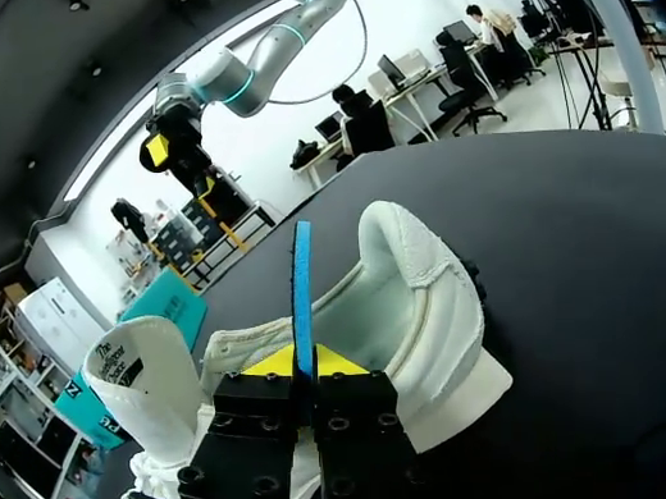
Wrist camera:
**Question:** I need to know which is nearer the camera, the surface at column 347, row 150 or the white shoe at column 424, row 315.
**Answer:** Pretty sure it's the white shoe at column 424, row 315.

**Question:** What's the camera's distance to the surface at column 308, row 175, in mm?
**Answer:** Approximately 3031 millimeters.

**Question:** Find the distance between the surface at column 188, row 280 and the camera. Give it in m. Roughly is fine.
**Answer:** Depth: 3.01 meters.

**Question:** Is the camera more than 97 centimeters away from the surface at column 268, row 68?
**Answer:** No

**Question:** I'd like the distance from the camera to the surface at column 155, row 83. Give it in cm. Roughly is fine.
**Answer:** About 205 centimeters.

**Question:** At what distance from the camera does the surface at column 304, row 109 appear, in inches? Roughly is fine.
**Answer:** Approximately 111 inches.

